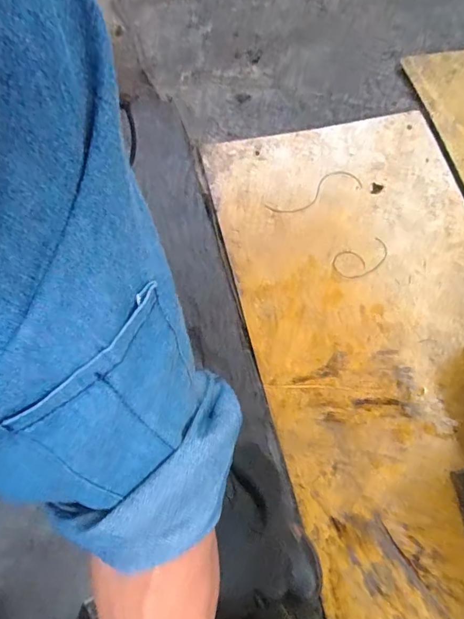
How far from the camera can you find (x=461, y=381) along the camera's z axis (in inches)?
37.34

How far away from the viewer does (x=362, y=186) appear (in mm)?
1254

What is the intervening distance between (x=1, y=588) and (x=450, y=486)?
37.24 inches

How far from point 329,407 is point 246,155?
0.780 metres

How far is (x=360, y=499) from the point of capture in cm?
79.3

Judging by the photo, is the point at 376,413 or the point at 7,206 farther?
the point at 376,413

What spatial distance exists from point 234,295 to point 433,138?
76.1cm

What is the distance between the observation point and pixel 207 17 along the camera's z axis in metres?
1.712

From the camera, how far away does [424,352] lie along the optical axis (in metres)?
0.986

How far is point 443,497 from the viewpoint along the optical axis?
0.792 meters

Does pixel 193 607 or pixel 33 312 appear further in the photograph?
pixel 193 607

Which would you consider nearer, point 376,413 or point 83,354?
point 83,354

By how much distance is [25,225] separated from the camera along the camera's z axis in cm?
12.7

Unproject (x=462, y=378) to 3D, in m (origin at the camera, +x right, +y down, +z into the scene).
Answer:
(0.561, 0.185, 0.951)

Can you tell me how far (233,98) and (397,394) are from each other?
1.009m

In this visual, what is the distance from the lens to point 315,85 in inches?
57.16

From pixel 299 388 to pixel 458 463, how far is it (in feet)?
1.302

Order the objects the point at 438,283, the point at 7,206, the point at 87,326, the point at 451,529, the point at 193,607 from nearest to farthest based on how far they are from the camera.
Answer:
the point at 7,206, the point at 87,326, the point at 193,607, the point at 451,529, the point at 438,283

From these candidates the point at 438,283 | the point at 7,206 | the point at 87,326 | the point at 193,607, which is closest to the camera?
the point at 7,206

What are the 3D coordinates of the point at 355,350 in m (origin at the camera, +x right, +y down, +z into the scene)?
(0.304, 0.122, 0.984)

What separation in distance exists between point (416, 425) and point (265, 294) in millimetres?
488

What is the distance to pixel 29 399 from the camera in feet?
0.493

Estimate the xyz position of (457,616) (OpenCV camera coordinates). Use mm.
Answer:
(460, 623, 668)
